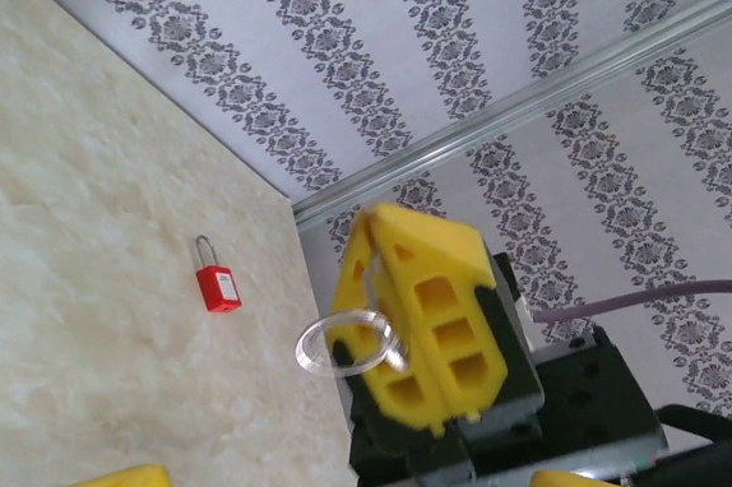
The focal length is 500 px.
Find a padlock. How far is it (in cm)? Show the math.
Pixel: (217, 283)
Edges: (197, 279), (227, 269)
Size in pixels = √((227 - 197)² + (279 - 269)²) = 32 px
Physical size ≈ 3.4 cm
Distance = focal length × physical size / size in pixels = 500 × 3.4 / 32 = 53.1 cm
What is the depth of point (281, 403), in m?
0.587
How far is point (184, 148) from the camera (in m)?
0.607
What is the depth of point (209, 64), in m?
0.603
